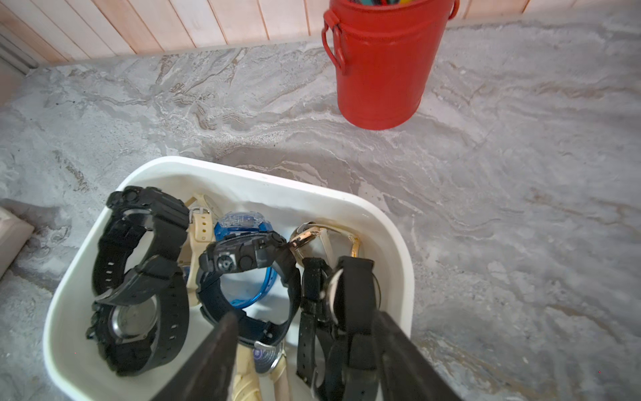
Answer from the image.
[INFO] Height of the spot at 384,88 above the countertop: 5.1 cm
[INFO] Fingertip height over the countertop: 10.4 cm
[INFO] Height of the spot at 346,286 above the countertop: 5.4 cm
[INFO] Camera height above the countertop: 21.0 cm
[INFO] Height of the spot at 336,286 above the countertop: 5.1 cm
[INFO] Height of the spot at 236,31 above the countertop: 0.0 cm
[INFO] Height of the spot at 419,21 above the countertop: 10.2 cm
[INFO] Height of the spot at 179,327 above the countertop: 5.0 cm
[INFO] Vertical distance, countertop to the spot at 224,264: 7.4 cm
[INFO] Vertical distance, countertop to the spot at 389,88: 5.1 cm
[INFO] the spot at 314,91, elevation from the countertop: 0.0 cm
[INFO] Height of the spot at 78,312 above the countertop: 5.6 cm
